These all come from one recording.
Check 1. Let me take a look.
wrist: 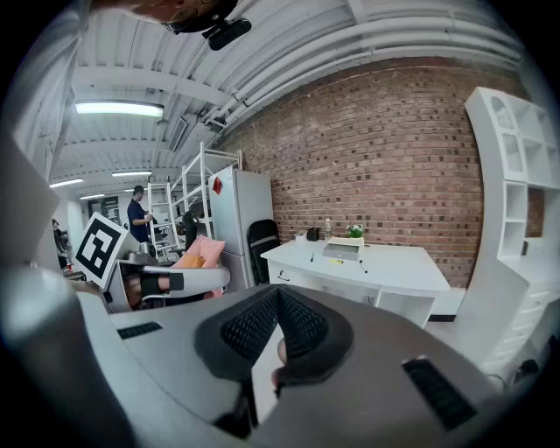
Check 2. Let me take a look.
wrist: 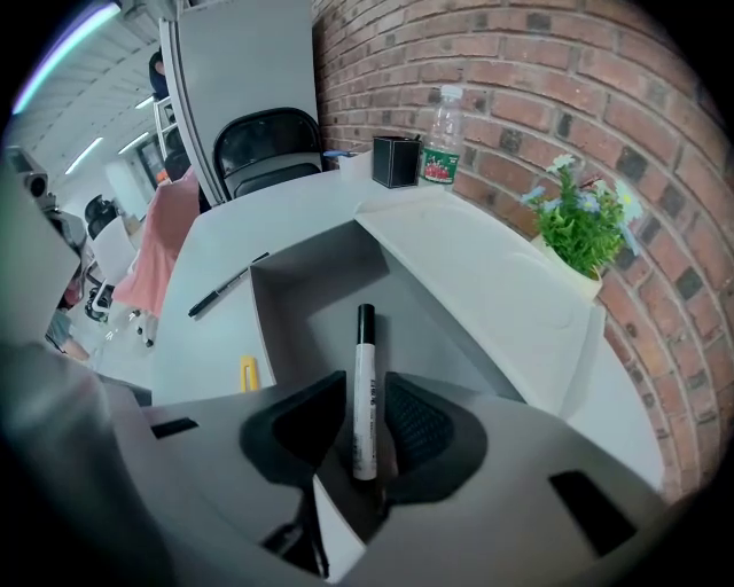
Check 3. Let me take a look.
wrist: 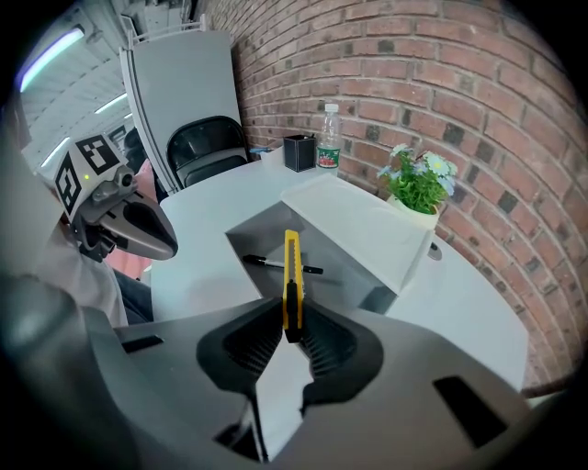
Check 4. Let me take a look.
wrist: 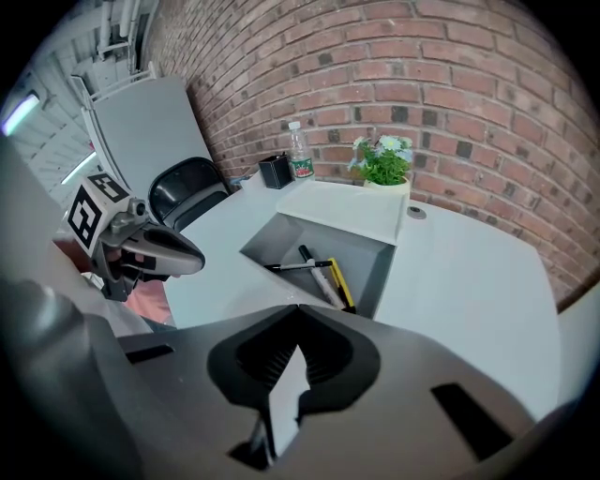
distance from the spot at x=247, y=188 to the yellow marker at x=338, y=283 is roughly fifty-eight centimetres
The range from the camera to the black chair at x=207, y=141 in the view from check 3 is fifty-nine centimetres.
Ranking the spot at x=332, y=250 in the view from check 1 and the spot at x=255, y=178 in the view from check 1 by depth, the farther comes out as the spot at x=255, y=178 in the view from check 1.
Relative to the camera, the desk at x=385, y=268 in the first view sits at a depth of sixty-two centimetres.
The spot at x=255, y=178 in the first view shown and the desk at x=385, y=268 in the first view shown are one hundred thirty-six centimetres apart.
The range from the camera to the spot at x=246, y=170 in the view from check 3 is fifty-five centimetres.
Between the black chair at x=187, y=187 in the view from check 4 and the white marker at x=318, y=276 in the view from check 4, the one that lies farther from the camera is the black chair.
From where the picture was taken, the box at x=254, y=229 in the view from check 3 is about twenty-five centimetres away.
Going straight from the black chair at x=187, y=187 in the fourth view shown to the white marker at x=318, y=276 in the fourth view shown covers eighty-three centimetres.
